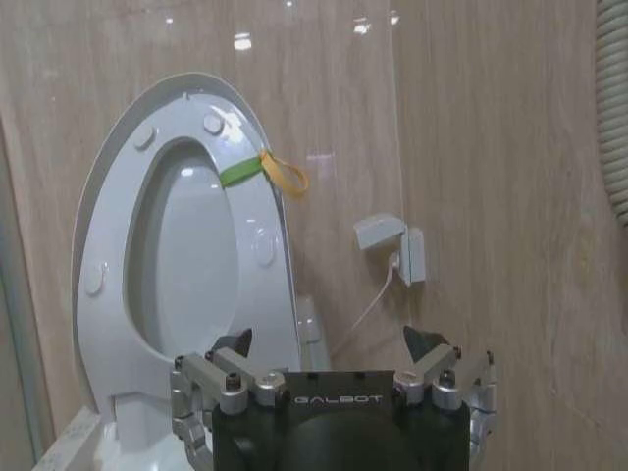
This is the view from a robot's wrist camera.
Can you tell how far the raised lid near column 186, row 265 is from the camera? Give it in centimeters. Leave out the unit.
59.8

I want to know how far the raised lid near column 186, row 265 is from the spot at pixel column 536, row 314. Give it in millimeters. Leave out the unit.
559

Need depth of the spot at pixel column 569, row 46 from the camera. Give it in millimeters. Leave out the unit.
298

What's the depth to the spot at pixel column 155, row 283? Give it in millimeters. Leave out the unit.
588

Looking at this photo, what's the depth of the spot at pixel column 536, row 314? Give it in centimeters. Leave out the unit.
38.6

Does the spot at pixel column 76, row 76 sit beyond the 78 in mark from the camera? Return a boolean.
false

